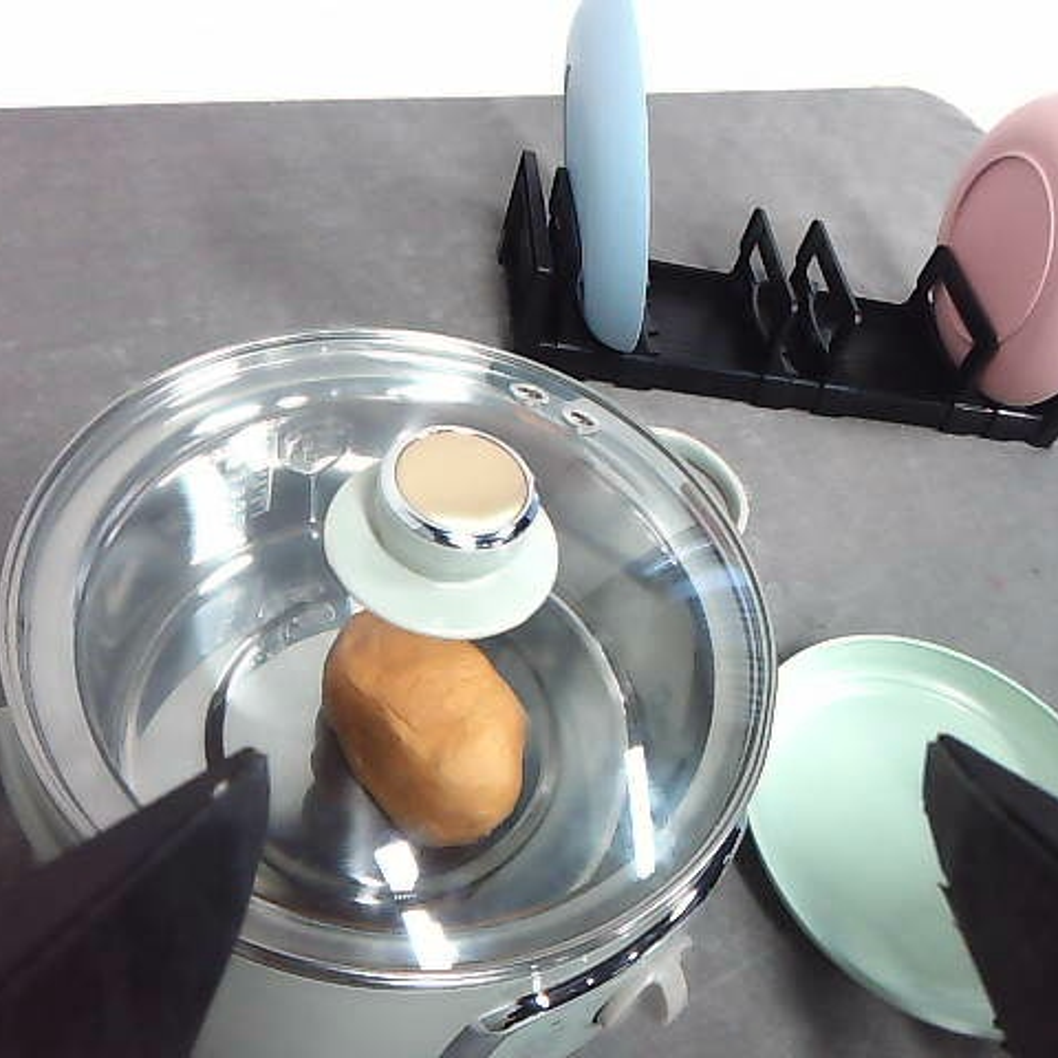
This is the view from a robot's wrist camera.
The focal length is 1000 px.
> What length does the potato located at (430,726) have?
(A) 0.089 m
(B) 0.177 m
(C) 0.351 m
(A) 0.089 m
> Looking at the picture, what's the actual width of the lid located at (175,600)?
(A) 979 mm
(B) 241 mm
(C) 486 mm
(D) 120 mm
(B) 241 mm
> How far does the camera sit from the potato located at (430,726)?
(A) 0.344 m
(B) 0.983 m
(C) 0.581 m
(A) 0.344 m
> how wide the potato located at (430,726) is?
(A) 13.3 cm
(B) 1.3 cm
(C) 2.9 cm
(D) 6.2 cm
(D) 6.2 cm
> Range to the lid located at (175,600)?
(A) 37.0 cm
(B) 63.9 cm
(A) 37.0 cm
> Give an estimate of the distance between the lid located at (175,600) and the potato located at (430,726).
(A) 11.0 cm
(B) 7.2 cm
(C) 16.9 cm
(A) 11.0 cm
